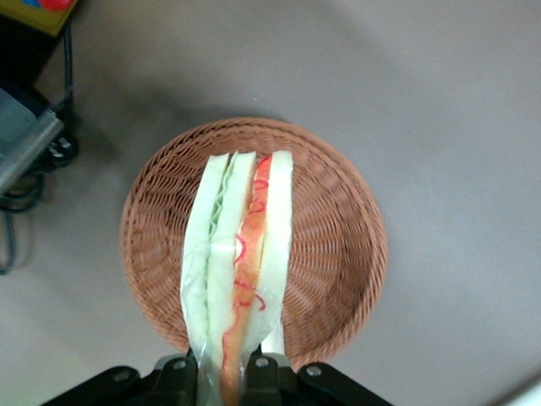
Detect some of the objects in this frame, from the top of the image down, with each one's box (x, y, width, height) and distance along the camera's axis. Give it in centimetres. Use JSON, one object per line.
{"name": "grey metal device", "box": [0, 89, 63, 106], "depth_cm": 34.4}
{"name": "brown wicker basket", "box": [121, 118, 265, 251], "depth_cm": 38.9}

